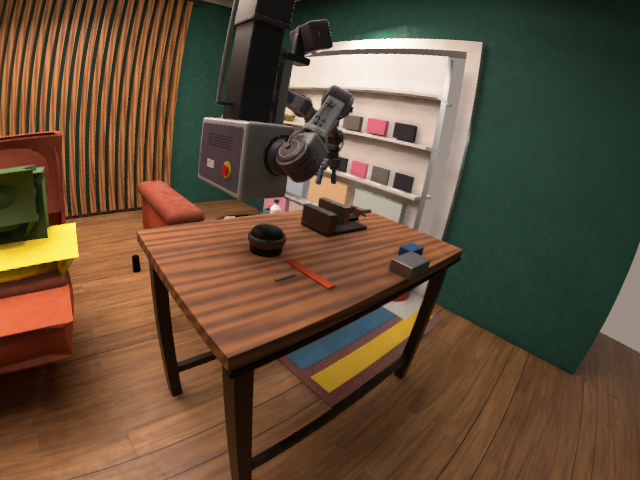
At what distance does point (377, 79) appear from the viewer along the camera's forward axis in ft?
7.387

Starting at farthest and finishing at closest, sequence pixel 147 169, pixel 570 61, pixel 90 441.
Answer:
pixel 147 169 > pixel 570 61 > pixel 90 441

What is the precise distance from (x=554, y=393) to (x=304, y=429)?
5.711ft

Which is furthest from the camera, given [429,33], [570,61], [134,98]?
[134,98]

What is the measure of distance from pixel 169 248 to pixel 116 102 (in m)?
3.027

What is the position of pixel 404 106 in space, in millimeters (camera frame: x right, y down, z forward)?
(643, -1016, 2135)

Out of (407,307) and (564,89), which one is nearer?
(564,89)

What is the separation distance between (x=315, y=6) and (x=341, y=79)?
4.509 feet

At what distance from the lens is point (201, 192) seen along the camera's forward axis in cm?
406.3

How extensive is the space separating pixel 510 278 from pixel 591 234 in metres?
0.713

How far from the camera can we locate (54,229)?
4.176 ft

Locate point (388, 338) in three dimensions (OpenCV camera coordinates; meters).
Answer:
(0.452, 0.651, 1.931)

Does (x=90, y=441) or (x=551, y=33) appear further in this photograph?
(x=551, y=33)

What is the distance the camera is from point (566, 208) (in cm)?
163.6

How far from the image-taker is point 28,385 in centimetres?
92.2

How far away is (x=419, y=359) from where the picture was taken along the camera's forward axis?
5.870 ft

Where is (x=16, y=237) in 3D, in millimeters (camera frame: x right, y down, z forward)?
(-1595, -13, 1058)

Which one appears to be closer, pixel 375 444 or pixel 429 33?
pixel 375 444

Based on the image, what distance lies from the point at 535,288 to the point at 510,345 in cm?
49.8

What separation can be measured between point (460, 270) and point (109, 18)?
14.316 feet

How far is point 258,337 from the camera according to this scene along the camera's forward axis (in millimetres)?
594

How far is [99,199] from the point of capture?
300.1cm

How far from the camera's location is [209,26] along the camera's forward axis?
312.8 centimetres
